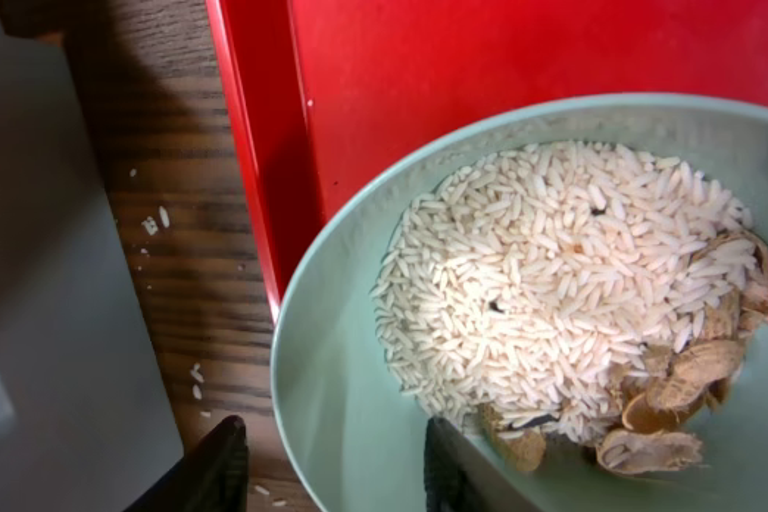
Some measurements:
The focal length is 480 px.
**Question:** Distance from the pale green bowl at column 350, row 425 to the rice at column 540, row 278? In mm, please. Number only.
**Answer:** 62

